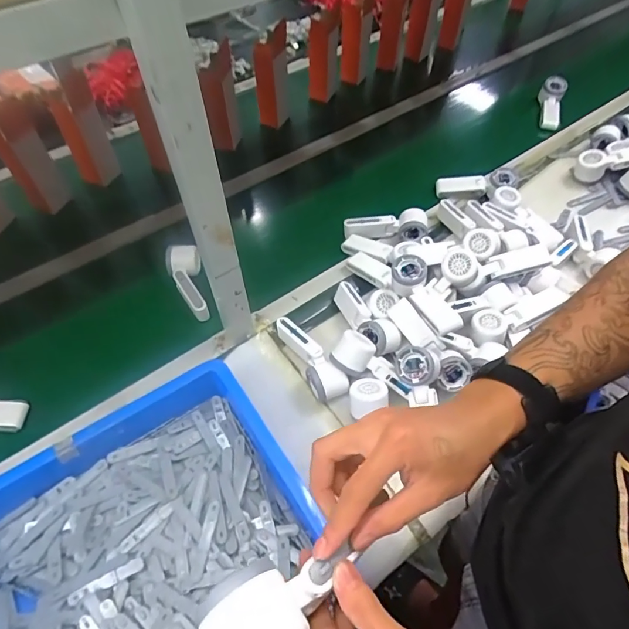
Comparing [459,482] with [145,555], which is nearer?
[459,482]

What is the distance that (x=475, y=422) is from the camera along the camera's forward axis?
33.7 centimetres

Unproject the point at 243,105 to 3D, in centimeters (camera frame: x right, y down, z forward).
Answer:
(-21.4, -62.9, 135.2)

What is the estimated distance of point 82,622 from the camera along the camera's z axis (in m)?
0.525

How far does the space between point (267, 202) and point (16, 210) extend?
20.43 inches

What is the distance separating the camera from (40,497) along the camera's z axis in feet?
1.980

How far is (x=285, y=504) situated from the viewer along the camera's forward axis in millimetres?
593

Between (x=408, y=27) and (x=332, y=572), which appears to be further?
(x=408, y=27)

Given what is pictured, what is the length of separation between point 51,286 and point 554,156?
3.817 feet

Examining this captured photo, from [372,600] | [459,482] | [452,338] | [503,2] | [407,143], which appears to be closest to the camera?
[372,600]

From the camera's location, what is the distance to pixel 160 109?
16.69 inches

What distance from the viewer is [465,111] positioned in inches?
52.07

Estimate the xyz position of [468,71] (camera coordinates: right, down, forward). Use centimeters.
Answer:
(44.2, -69.6, 128.0)

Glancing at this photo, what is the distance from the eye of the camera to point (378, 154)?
3.947ft

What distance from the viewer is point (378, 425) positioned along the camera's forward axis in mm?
330

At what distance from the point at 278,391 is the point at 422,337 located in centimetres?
24.5

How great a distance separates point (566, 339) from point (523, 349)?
36 mm

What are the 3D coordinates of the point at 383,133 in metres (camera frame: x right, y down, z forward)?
(0.185, -0.484, 1.195)

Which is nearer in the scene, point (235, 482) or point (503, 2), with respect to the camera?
point (235, 482)

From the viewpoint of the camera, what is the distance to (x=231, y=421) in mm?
672

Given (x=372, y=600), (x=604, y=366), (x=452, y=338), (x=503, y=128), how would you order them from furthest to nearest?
(x=503, y=128)
(x=452, y=338)
(x=604, y=366)
(x=372, y=600)

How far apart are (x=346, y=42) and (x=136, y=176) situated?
70.4 centimetres

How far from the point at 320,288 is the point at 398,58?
924 millimetres
